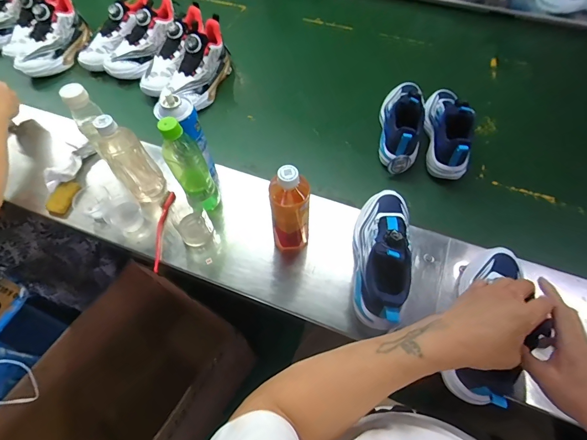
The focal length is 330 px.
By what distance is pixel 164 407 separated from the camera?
124.5cm

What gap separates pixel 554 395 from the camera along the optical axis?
391 mm

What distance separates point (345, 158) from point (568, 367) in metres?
0.514

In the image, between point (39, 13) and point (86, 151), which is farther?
point (39, 13)

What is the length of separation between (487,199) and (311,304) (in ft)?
1.468

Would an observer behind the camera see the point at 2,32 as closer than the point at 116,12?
No

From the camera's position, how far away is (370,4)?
3.391ft

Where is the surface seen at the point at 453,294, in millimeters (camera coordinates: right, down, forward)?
(266, 124, 557)

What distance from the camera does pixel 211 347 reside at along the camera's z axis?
1.324 meters

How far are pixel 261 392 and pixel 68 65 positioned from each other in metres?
0.998

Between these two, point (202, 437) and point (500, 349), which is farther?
point (202, 437)

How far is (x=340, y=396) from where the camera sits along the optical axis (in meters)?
0.363

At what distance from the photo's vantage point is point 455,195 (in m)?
0.709

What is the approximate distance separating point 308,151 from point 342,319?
37.8cm

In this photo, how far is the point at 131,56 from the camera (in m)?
0.857

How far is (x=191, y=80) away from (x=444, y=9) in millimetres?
747

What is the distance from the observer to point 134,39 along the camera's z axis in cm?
86.1

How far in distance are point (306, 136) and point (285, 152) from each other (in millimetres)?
65

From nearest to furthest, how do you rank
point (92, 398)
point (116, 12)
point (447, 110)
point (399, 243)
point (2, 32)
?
point (399, 243) → point (447, 110) → point (116, 12) → point (2, 32) → point (92, 398)

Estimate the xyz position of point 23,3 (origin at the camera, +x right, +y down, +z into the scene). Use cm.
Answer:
(-72.4, -58.0, 89.8)

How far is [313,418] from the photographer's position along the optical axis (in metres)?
0.355

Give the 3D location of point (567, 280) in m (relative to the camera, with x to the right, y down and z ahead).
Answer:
(0.457, 0.100, 0.557)

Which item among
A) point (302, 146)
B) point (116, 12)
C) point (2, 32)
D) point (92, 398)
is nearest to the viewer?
point (302, 146)
